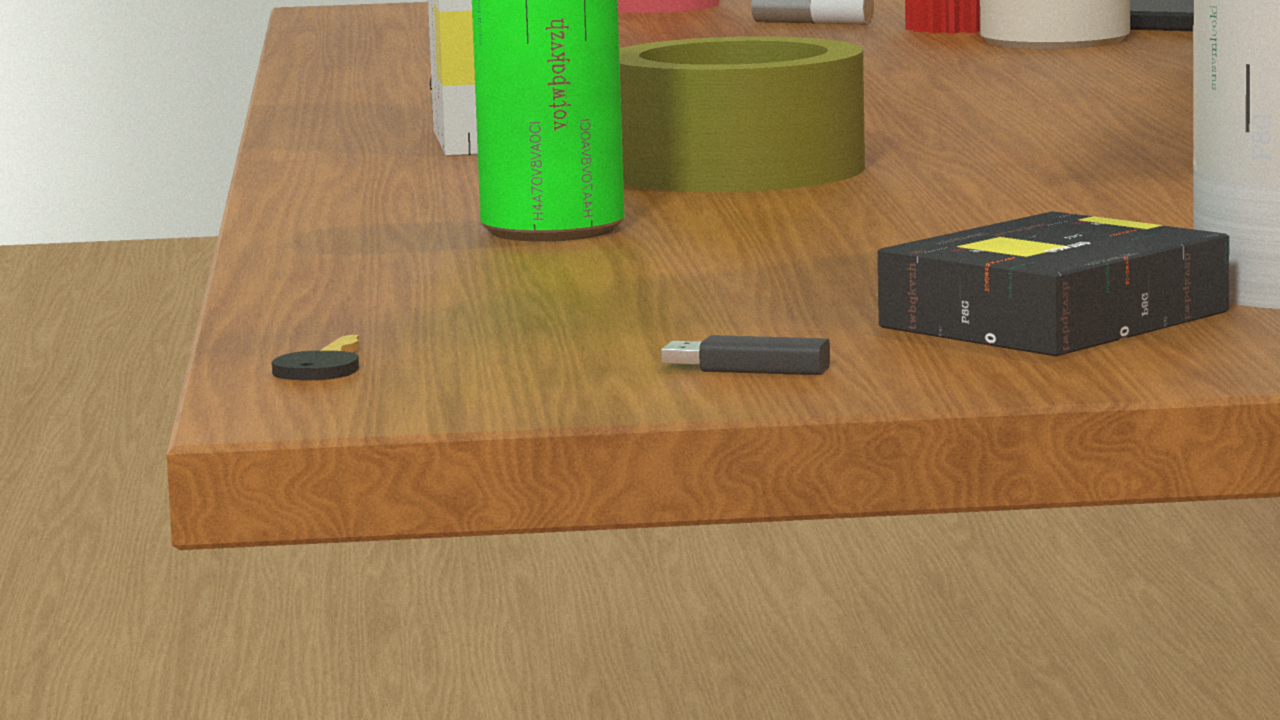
At what distance from the camera does the plug at [752, 354] appear?
=> 1.037 meters
If I'm looking through this camera, how far away is the spot at [470, 136]?
=> 1.474 meters
How far away from the viewer does the key at [320, 361] sit?
=> 1.057 meters
Tell me the distance from the camera to the box at [1053, 282].
=> 1.045 meters
Tell me the distance from the viewpoint to the spot at [715, 371].
=> 1.042 meters
What is the distance between the camera and the spot at [469, 43]?
=> 1.466 meters
Which of the spot at [653, 635] or the spot at [1054, 224] is the shorter distance from the camera?
=> The spot at [1054, 224]
